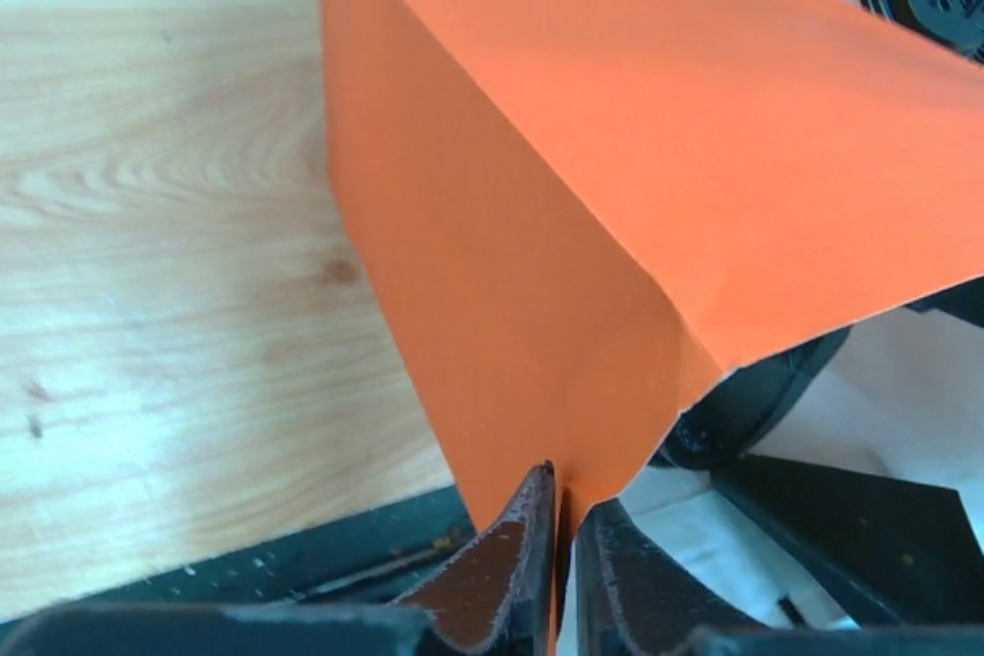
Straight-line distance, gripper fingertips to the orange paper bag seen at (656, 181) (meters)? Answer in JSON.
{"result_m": 0.063}

